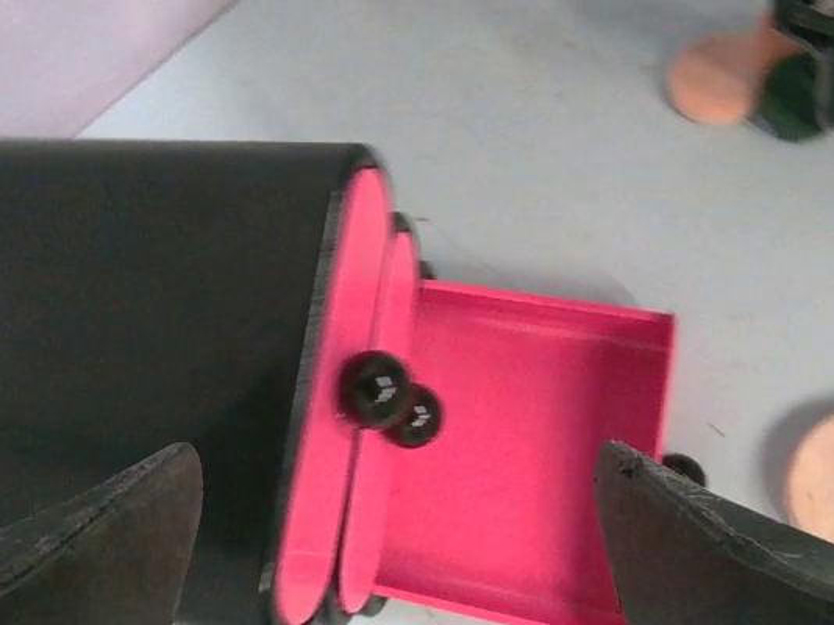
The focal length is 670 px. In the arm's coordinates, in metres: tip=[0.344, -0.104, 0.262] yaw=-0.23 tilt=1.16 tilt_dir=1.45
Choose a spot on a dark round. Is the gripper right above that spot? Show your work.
Dark round: pixel (374, 375)
Where the gripper would land: (499, 521)
Gap right in the picture ≈ -0.030 m
Gap up in the picture ≈ 0.045 m
Picture right, in the arm's axes = (cos(yaw), sin(yaw)) = (cos(-0.23), sin(-0.23)) = (0.974, -0.228)
Picture up, in the arm's axes = (-sin(yaw), cos(yaw)) = (0.228, 0.974)
Move = gap right * picture right + gap up * picture up = -0.030 * (0.974, -0.228) + 0.045 * (0.228, 0.974) = (-0.019, 0.051) m
New position = tip + move = (0.344, -0.104) + (-0.019, 0.051) = (0.325, -0.053) m
Length of the move = sqrt((-0.019)^2 + 0.051^2) = 0.054 m
Lined up (within 0.02 m)? 0.054 >= 0.02, so no
